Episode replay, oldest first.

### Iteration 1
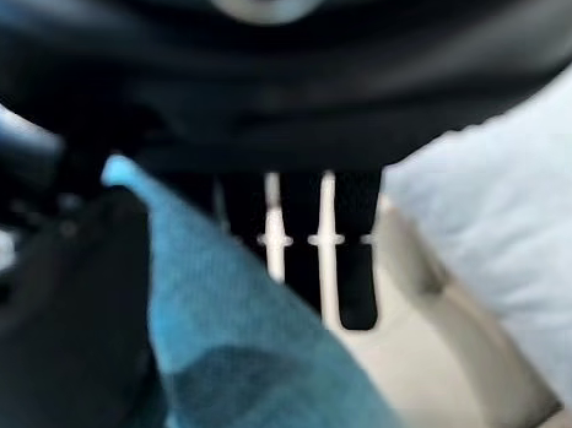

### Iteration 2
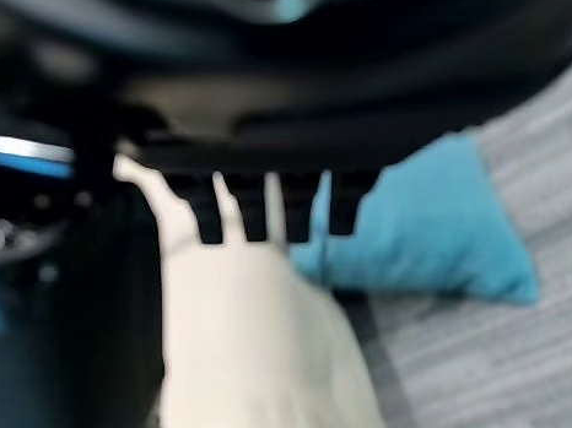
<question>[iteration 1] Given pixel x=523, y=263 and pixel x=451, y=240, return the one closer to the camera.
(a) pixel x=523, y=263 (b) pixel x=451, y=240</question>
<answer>(a) pixel x=523, y=263</answer>
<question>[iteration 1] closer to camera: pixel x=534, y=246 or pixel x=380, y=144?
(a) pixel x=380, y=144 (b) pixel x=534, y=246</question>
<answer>(a) pixel x=380, y=144</answer>
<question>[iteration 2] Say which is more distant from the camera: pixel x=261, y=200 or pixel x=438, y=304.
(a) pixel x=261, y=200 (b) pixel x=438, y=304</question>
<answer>(b) pixel x=438, y=304</answer>
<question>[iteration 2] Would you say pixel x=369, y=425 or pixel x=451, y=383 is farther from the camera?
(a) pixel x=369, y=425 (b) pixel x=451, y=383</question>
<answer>(b) pixel x=451, y=383</answer>
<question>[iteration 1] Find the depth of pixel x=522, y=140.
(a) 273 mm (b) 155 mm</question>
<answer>(a) 273 mm</answer>
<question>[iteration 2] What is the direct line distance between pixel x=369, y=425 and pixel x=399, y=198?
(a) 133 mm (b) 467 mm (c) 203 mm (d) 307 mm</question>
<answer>(d) 307 mm</answer>
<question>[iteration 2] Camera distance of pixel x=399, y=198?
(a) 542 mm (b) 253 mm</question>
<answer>(a) 542 mm</answer>
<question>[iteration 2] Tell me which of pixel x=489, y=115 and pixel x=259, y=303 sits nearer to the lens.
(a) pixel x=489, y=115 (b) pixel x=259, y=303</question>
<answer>(a) pixel x=489, y=115</answer>
